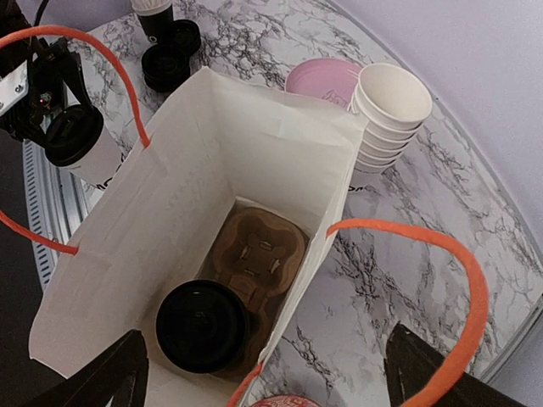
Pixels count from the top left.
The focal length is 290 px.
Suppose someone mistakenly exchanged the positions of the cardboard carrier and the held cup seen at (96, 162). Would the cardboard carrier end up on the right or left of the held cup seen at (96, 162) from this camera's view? left
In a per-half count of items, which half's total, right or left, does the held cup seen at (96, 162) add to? left
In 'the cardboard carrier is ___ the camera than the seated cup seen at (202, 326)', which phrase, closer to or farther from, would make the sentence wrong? closer to
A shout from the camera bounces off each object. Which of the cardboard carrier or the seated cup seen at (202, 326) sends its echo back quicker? the seated cup
